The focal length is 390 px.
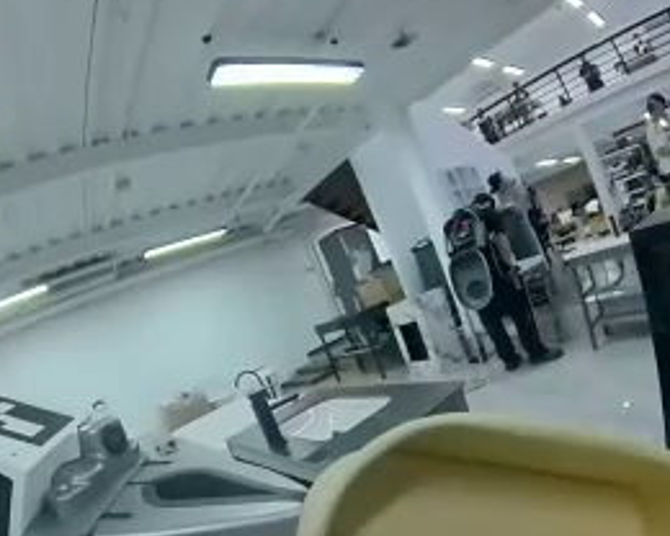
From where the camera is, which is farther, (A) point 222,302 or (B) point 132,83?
(A) point 222,302

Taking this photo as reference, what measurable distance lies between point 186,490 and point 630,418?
2.32 meters

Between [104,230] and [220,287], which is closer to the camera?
[104,230]

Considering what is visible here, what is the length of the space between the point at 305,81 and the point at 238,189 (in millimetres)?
2103

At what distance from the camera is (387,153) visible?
4.37 meters

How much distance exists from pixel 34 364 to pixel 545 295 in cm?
518.6

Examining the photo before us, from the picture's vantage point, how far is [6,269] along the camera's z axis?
3.15m

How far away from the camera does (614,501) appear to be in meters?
0.11

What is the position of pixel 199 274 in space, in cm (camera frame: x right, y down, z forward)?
(-158.6, 4.0, 446.3)

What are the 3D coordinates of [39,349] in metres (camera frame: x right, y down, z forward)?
(-3.146, 0.726, 3.435)

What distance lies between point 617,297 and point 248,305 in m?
3.76

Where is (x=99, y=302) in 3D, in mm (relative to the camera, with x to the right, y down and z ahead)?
(-2592, 290, 3869)

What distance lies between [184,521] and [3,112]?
8.956ft

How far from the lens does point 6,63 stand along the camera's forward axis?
1586 mm

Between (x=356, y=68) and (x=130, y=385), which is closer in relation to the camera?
(x=356, y=68)

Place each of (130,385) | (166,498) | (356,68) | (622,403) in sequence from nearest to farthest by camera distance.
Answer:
(166,498)
(622,403)
(356,68)
(130,385)

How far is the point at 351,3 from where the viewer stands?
8.457ft

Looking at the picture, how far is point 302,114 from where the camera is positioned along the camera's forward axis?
149.06 inches

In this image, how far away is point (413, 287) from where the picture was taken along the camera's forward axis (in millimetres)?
4261

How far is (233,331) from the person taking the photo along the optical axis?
4.42 metres

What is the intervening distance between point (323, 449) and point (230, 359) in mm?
3589

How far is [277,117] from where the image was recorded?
3644mm

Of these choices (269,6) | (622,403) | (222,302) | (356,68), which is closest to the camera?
(622,403)
